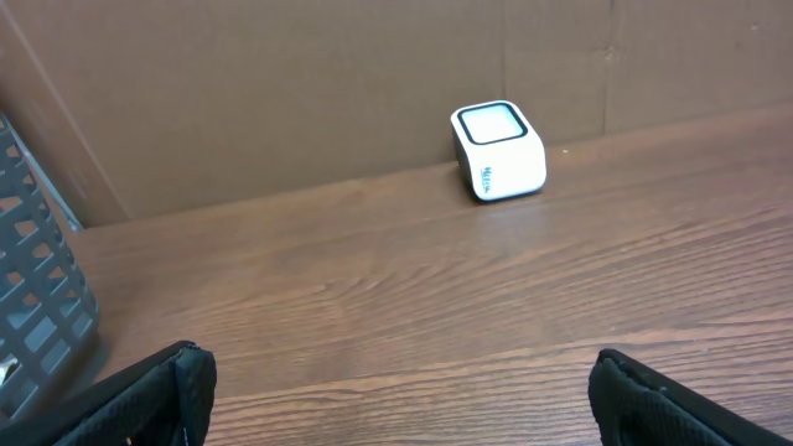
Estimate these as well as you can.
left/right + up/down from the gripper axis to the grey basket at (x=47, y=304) Left 10.4 inches; down 4.5 inches.
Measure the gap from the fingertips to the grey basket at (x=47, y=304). 13.2 inches.
